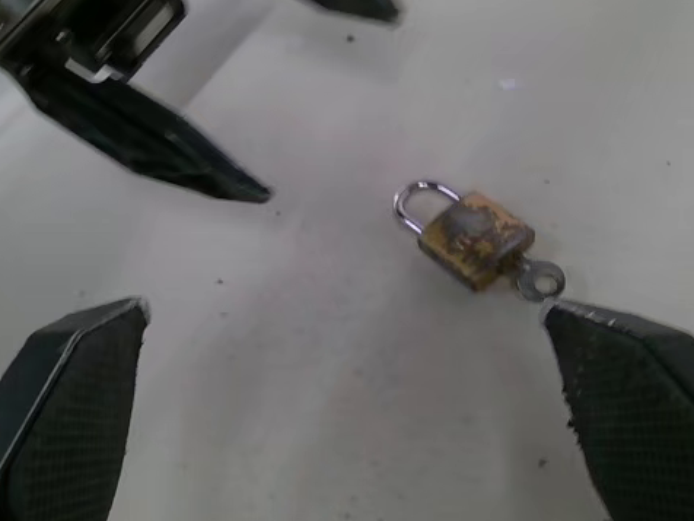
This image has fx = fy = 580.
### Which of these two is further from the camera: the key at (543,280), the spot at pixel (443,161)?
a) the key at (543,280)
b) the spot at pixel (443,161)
b) the spot at pixel (443,161)

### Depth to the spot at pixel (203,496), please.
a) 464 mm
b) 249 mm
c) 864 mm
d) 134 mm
d) 134 mm

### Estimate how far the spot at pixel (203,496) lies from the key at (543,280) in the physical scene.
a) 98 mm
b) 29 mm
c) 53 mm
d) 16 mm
a) 98 mm

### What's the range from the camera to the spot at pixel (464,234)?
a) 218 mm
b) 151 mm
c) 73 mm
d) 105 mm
b) 151 mm

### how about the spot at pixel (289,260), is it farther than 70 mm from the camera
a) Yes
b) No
a) Yes

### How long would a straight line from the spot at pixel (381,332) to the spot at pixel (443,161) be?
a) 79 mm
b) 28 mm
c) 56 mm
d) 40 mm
c) 56 mm

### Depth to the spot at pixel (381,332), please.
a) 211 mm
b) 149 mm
b) 149 mm

